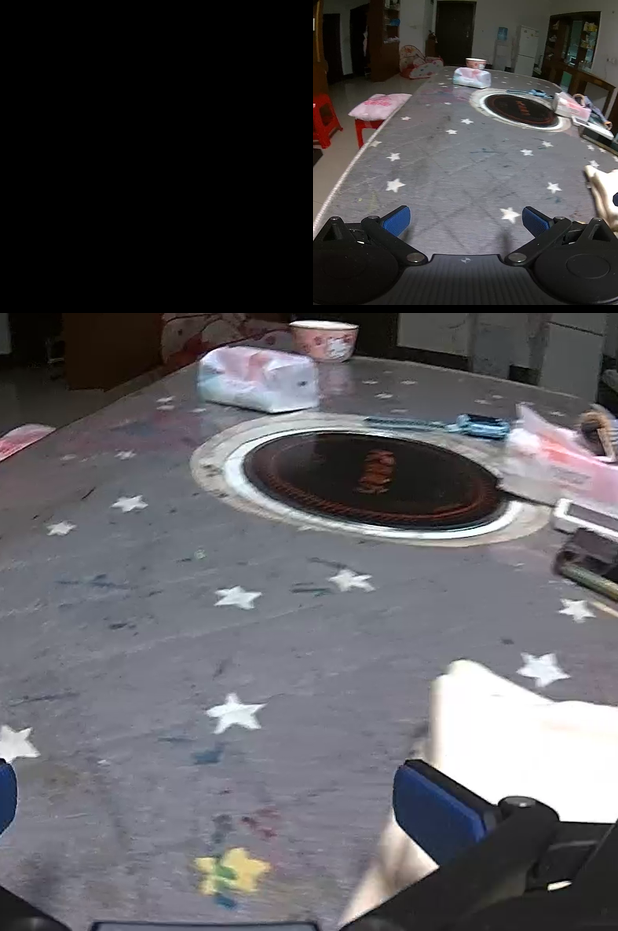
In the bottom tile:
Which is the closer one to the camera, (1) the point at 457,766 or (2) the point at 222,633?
(1) the point at 457,766

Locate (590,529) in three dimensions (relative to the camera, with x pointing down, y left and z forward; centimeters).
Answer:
(-6.8, -21.7, 40.4)

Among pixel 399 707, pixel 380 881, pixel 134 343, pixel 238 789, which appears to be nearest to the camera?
pixel 380 881

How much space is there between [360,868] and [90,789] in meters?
0.102

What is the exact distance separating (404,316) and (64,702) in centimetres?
484.3

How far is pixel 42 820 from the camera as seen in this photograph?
18.4 centimetres

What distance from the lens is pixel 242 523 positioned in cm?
39.0

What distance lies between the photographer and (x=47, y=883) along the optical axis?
16.3 centimetres

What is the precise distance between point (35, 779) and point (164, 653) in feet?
0.292

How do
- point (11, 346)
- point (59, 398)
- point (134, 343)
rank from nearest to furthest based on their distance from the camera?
point (59, 398)
point (134, 343)
point (11, 346)

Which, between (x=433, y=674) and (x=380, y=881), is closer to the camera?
(x=380, y=881)

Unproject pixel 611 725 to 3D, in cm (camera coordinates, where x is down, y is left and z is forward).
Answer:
(4.2, -13.0, 22.0)

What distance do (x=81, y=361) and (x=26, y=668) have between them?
3743 millimetres

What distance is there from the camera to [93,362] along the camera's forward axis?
130.13 inches

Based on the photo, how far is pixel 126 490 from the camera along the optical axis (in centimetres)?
42.8

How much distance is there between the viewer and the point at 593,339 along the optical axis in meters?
3.637

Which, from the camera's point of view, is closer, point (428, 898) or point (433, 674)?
point (428, 898)

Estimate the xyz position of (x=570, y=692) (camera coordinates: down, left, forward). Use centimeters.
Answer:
(3.4, -13.2, 26.8)

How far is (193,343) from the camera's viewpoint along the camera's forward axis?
3.510 m

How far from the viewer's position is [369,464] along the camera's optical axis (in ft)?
1.679

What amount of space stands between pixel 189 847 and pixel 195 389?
654 mm

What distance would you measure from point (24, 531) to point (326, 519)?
0.210 m

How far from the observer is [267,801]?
0.205 metres
